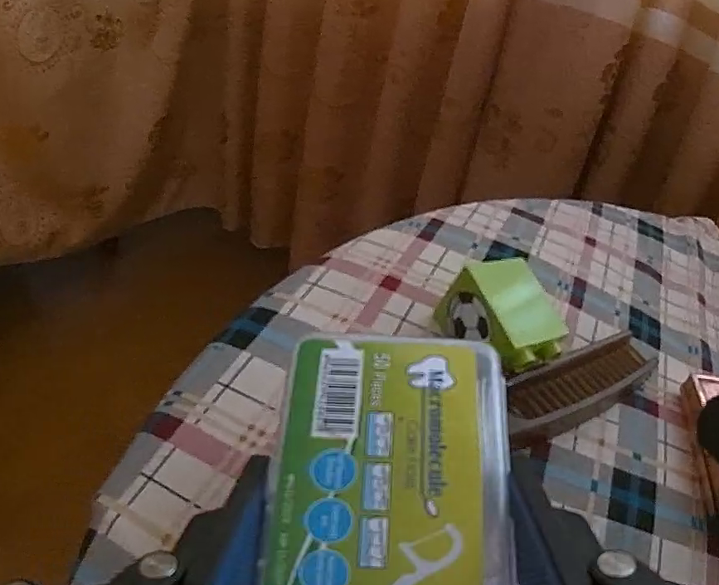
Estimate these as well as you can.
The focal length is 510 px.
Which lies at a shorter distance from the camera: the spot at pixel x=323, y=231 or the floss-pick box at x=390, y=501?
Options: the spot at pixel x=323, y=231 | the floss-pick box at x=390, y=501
the floss-pick box at x=390, y=501
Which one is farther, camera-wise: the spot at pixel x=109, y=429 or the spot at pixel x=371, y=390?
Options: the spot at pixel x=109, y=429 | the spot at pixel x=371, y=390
the spot at pixel x=109, y=429
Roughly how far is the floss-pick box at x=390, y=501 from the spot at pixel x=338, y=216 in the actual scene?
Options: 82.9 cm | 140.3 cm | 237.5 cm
82.9 cm
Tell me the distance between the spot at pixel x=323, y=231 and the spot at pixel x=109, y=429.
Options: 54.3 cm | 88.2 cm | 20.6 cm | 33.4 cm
54.3 cm
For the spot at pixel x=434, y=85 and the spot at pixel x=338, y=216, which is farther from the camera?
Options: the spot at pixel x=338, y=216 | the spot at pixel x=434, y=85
the spot at pixel x=338, y=216
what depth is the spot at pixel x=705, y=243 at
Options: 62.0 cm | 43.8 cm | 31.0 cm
31.0 cm
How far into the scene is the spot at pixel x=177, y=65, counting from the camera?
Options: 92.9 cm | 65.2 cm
92.9 cm
